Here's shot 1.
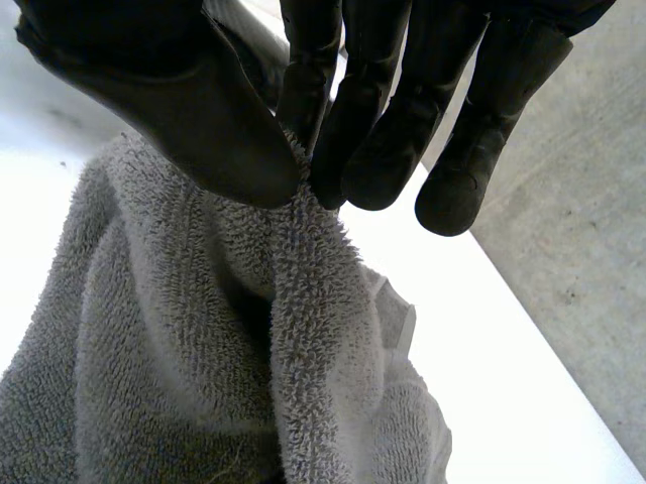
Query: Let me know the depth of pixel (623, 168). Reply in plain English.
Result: 60.4 centimeters.
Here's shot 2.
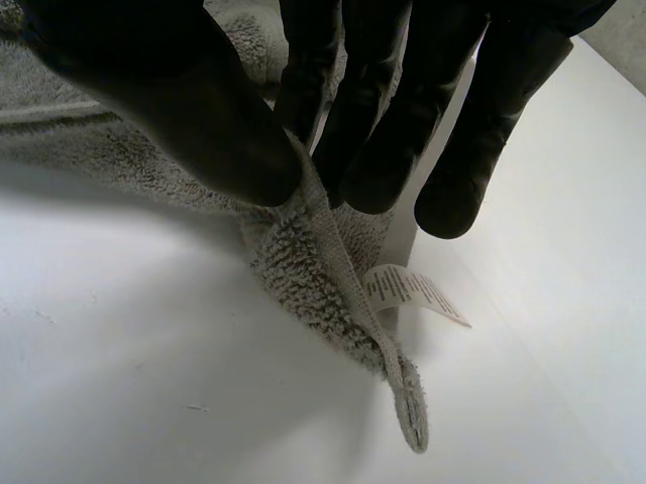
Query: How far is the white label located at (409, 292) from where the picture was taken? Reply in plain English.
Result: It's roughly 20.8 centimeters from the lens.
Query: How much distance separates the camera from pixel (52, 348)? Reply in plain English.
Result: Roughly 14.3 centimeters.
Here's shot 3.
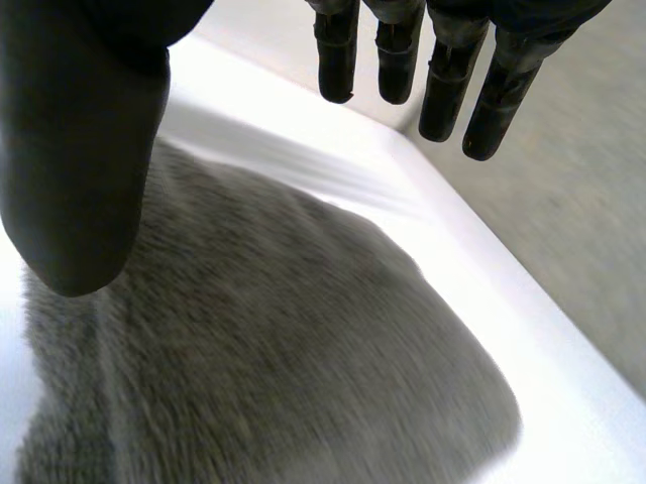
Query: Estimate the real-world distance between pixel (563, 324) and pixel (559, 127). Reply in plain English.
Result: approx 30.7 centimeters
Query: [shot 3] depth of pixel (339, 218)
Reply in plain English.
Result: Approximately 37.9 centimeters.
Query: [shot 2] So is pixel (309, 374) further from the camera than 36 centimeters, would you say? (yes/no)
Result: No.
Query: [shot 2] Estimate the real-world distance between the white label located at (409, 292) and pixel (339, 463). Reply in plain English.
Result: Around 8.9 centimeters.
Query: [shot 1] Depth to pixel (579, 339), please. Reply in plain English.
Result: Its depth is about 63.3 centimeters.
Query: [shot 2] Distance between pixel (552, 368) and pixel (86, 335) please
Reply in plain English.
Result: Estimated: 22.9 centimeters.
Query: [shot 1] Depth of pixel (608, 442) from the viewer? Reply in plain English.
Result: Its depth is about 57.1 centimeters.
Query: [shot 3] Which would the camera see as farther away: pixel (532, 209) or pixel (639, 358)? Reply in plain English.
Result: Pixel (532, 209), I'd say.
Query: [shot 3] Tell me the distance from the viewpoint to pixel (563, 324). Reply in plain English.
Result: It's roughly 53.7 centimeters from the lens.
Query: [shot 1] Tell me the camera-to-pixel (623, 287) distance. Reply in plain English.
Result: The depth is 59.7 centimeters.
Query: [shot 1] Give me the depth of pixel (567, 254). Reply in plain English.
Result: Its depth is about 65.2 centimeters.
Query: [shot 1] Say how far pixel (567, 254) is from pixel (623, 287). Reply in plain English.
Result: They're about 8.9 centimeters apart.
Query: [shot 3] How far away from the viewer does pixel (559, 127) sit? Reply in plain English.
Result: Estimated at 62.1 centimeters.
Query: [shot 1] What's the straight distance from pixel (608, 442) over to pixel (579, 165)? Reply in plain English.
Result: About 42.1 centimeters.
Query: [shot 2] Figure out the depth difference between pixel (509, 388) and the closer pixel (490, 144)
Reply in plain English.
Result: That's about 8.5 centimeters.
